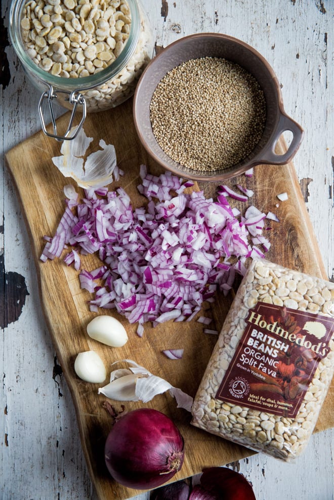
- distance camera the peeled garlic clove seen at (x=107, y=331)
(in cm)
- Estimated at 58.1 centimeters.
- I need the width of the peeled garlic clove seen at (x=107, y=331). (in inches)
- I'd say 1.0 inches.
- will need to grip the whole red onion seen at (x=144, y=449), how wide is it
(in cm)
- I'd estimate 6.9 centimeters.
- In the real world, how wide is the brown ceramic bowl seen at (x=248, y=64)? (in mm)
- The brown ceramic bowl seen at (x=248, y=64): about 127 millimeters.
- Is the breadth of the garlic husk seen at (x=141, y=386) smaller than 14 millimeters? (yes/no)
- no
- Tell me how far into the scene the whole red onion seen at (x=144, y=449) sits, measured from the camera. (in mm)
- Depth: 549 millimeters.
